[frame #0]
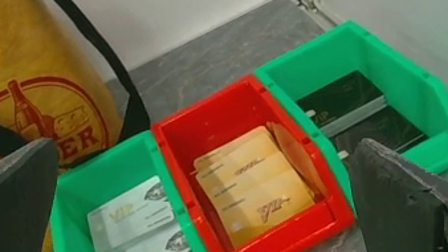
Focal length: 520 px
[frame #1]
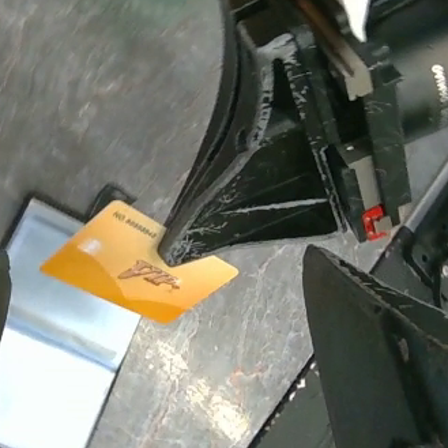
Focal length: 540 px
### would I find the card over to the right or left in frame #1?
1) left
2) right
1) left

